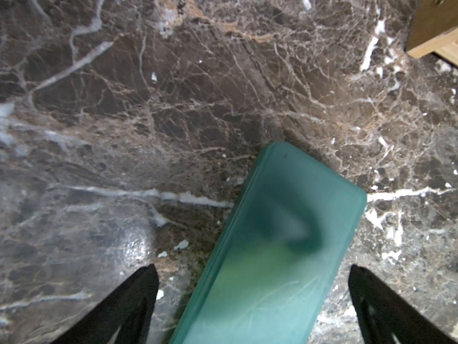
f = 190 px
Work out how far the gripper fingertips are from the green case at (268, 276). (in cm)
~1.1cm.
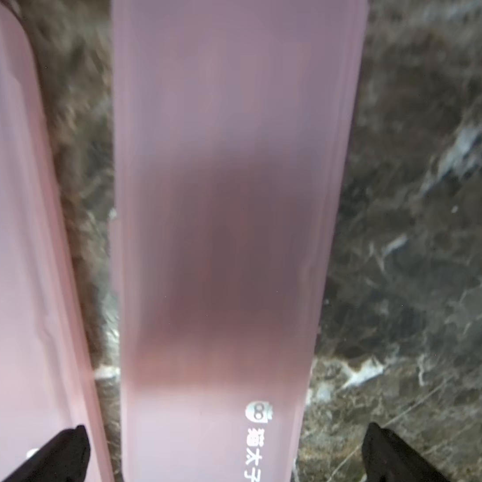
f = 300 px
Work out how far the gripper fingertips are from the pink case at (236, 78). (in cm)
~11.5cm.
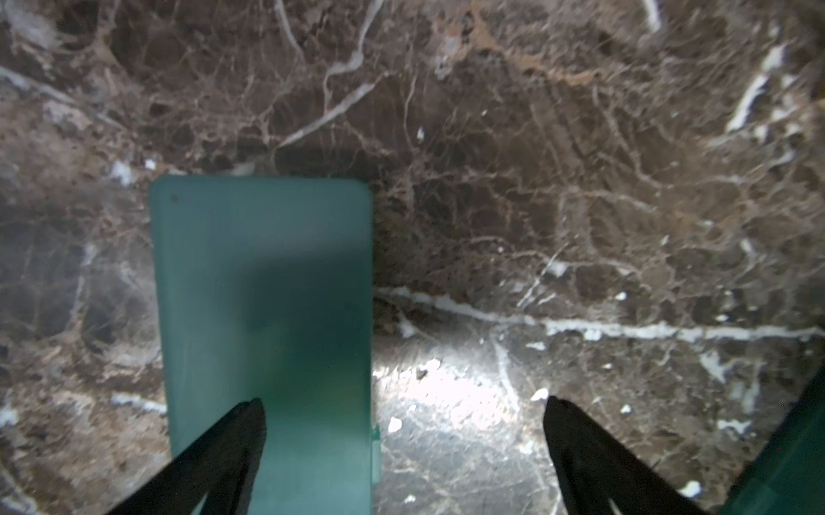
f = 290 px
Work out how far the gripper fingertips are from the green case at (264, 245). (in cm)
~6.8cm.
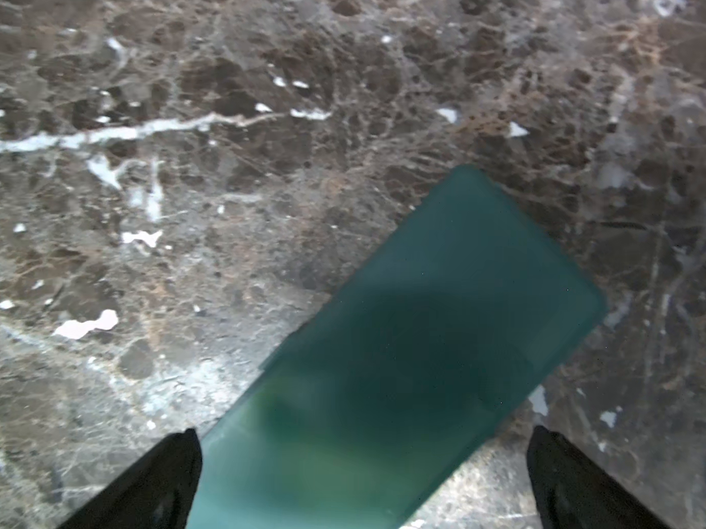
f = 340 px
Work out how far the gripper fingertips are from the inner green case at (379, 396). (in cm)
~4.5cm.
